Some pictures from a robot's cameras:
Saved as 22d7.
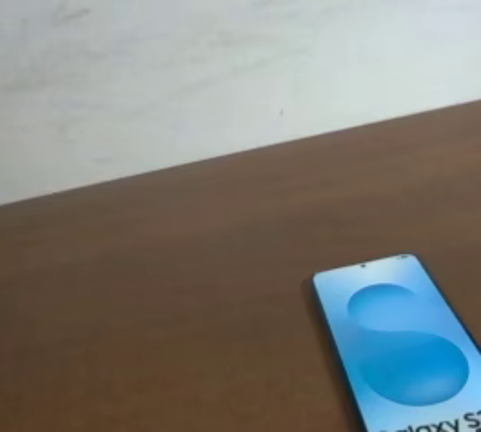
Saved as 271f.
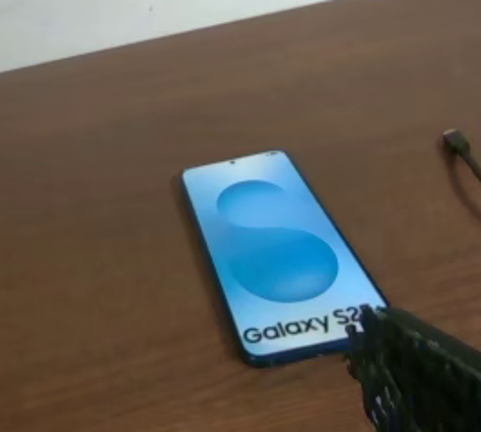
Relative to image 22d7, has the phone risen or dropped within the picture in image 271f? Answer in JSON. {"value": "risen"}
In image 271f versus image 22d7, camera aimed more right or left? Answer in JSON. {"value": "right"}
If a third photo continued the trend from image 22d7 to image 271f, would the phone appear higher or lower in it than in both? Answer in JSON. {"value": "higher"}
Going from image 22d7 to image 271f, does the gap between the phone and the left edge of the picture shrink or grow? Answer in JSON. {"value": "shrink"}
